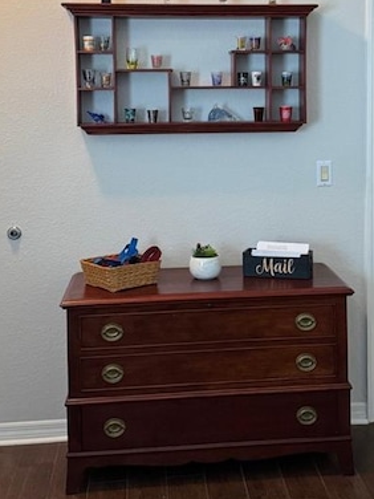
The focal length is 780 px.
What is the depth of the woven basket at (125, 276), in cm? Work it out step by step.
Edges: (81, 272), (159, 274)
Real span ≈ 31.1 cm
Span in the image = √((159 - 81)² + (274 - 272)²) = 78 px
Distance from the camera = focal length · real span / span in the image = 780 · 31.1 / 78 = 311.0 cm
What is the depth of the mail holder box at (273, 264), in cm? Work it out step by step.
Edges: (242, 263), (313, 267)
Real span ≈ 29.6 cm
Span in the image = √((313 - 242)² + (267 - 263)²) = 71 px
Distance from the camera = focal length · real span / span in the image = 780 · 29.6 / 71 = 325.2 cm
